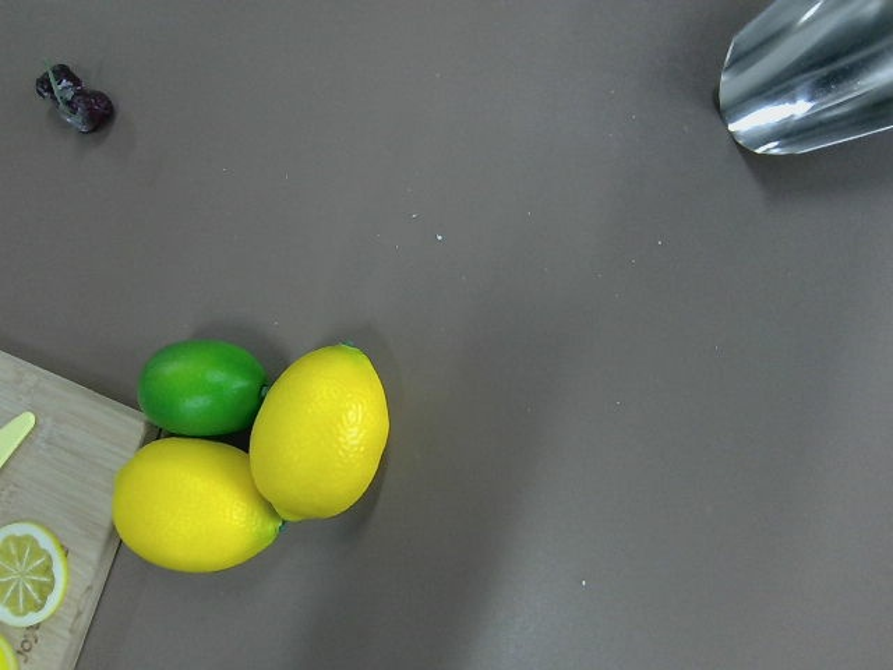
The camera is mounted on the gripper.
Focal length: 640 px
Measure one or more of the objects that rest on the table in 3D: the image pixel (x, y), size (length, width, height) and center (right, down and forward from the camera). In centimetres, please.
1. yellow lemon: [318, 437], [8.1, 6.3, 6.0], [-5.9, 4.9, 33.5] cm
2. yellow lemon: [180, 504], [7.9, 6.2, 6.0], [-12.4, 8.7, 34.4] cm

